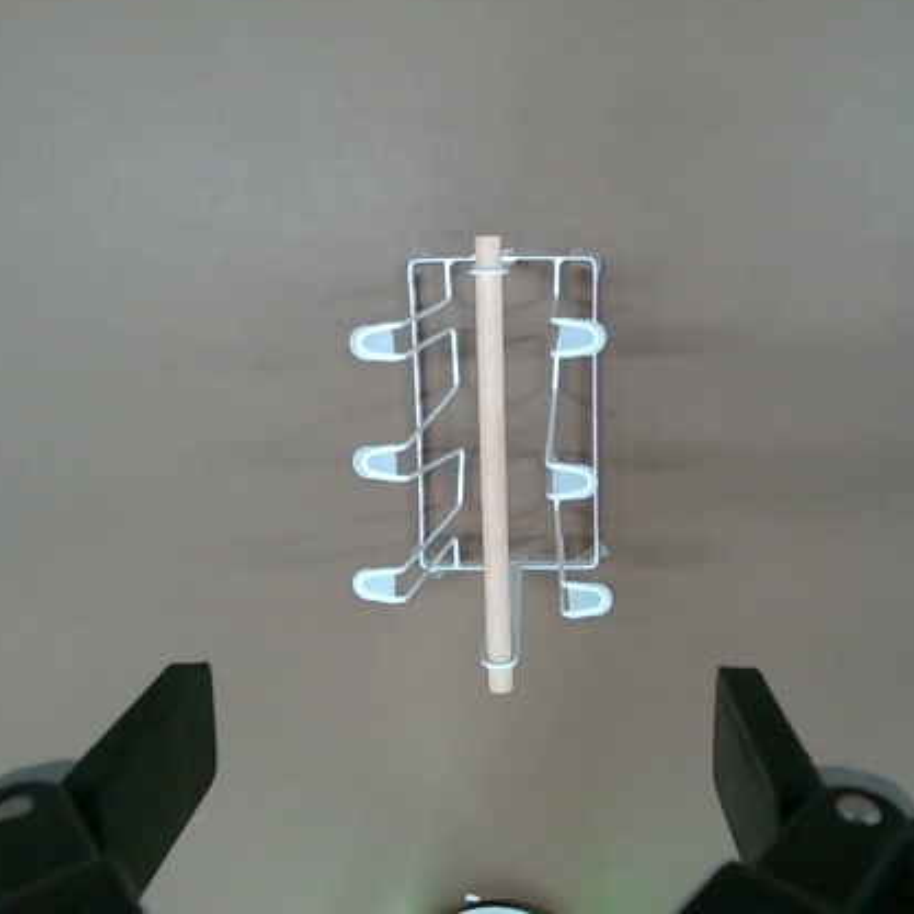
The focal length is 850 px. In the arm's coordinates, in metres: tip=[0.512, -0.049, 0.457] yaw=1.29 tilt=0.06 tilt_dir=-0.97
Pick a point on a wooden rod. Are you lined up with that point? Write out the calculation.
Wooden rod: pixel (489, 244)
Going straight down, the gripper lands at: (528, 397)
Gap right in the picture ≈ -0.014 m
Gap up in the picture ≈ 0.102 m
Picture right, in the arm's axes = (cos(yaw), sin(yaw)) = (cos(1.29), sin(1.29)) = (0.277, 0.961)
Picture up, in the arm's axes = (-sin(yaw), cos(yaw)) = (-0.961, 0.277)
Move = gap right · picture right + gap up · picture up = -0.014 · (0.277, 0.961) + 0.102 · (-0.961, 0.277) = (-0.102, 0.015) m
Target = tip + move = (0.512, -0.049) + (-0.102, 0.015) = (0.410, -0.034) m
Length of the move = √((-0.102)² + 0.015²) = 0.103 m
Lined up (within 0.02 m)? 0.103 ≥ 0.02, so no
